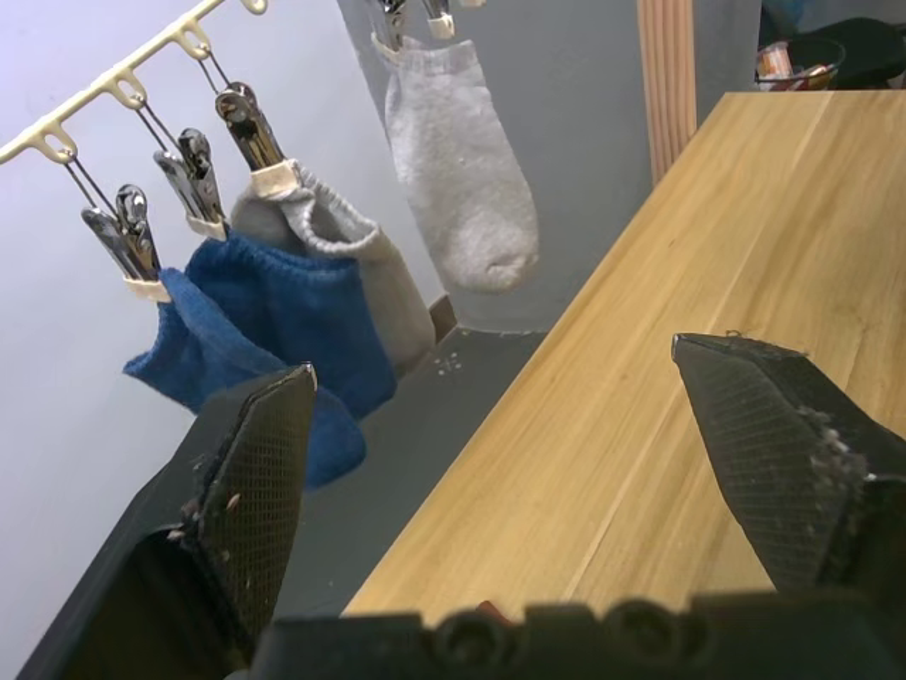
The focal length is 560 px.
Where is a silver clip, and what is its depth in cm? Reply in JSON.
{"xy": [237, 105], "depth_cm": 25.1}
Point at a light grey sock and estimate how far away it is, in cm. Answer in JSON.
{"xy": [457, 166], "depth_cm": 36.0}
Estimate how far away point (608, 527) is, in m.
0.288
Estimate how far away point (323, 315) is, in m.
0.313
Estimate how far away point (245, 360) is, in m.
0.274
